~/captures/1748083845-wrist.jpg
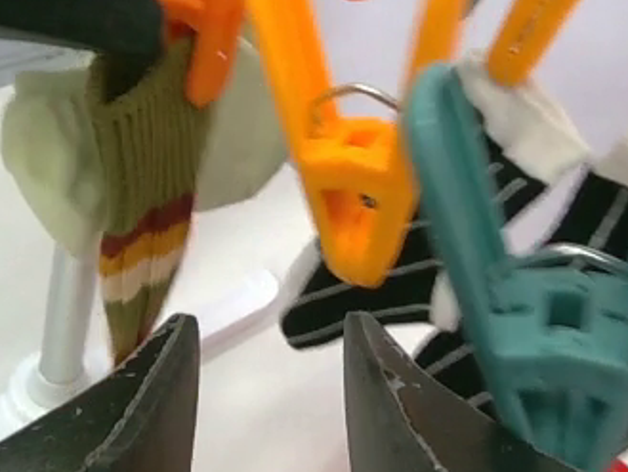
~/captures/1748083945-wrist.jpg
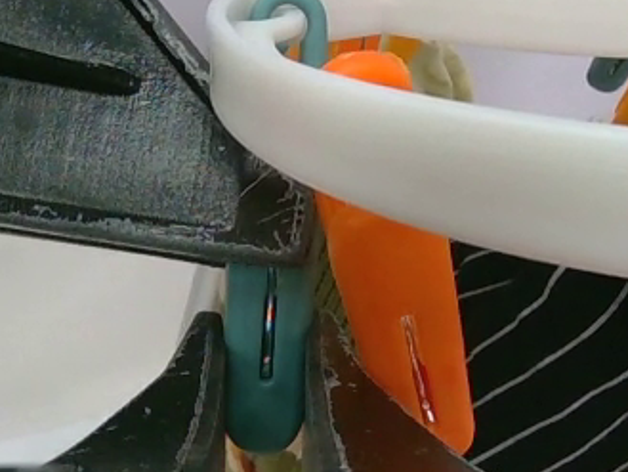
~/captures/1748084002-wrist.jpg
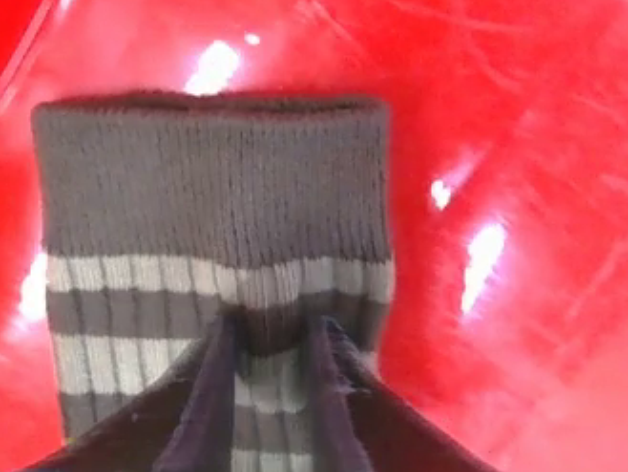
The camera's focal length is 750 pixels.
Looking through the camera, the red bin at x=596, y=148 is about 0.137 m away.
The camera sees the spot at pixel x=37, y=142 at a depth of 0.134 m.
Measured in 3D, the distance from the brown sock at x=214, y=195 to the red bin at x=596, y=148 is 0.070 m.
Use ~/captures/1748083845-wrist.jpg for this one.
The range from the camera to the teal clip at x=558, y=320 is 0.113 m.
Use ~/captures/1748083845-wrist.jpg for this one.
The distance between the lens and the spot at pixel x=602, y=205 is 0.183 m.
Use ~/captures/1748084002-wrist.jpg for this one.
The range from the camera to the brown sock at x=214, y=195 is 0.134 m.
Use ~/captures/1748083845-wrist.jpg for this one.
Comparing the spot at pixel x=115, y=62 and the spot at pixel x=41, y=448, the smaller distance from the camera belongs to the spot at pixel x=41, y=448.
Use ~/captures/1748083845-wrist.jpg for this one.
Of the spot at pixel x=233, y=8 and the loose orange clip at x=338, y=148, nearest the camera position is the loose orange clip at x=338, y=148.
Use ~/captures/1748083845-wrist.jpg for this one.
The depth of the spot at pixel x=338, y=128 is 0.133 m.
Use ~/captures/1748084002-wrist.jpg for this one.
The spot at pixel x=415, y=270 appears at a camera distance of 0.145 m.
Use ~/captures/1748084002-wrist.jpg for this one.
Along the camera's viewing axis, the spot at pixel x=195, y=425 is 0.088 m out.
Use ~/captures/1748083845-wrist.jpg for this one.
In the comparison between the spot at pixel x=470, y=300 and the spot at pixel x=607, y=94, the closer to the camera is the spot at pixel x=470, y=300.
